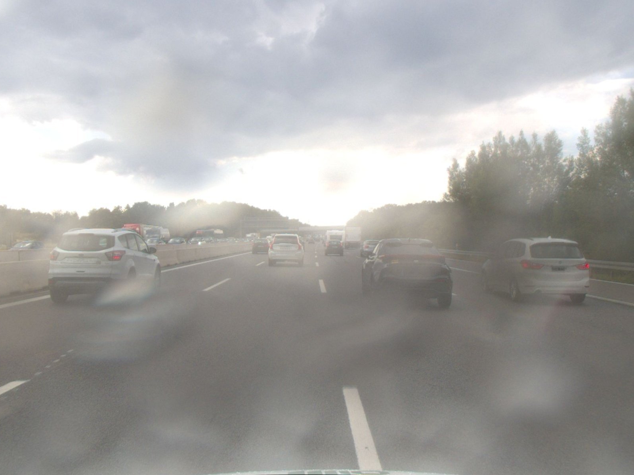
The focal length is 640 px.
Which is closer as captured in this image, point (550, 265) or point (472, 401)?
point (472, 401)

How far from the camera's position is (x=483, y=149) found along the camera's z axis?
53990 mm

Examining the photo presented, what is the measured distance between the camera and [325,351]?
29.4ft

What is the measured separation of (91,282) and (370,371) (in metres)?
7.15

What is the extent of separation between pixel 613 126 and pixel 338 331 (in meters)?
28.9

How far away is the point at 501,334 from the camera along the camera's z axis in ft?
35.3

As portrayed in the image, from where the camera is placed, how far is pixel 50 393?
6398 mm

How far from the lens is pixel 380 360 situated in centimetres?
825

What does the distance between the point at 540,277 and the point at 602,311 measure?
4.96ft

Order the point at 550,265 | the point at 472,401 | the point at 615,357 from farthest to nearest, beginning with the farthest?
1. the point at 550,265
2. the point at 615,357
3. the point at 472,401

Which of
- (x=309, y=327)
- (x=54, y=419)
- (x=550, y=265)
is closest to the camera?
(x=54, y=419)

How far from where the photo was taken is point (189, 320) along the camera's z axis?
38.8 feet

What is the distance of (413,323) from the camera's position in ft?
40.1

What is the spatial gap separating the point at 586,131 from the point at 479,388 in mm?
33979

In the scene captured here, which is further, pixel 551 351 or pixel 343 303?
pixel 343 303

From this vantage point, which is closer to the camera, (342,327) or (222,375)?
(222,375)

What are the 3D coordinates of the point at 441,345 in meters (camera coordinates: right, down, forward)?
(1.84, 1.53, 9.50)

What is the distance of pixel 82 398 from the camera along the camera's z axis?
6133 millimetres

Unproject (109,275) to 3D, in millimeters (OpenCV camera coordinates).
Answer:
(-4285, 745, 13169)

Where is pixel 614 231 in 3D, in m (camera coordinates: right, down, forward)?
(15.16, -0.30, 32.89)

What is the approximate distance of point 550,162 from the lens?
5076cm

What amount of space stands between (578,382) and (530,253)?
8.66m

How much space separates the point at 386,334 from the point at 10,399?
606cm
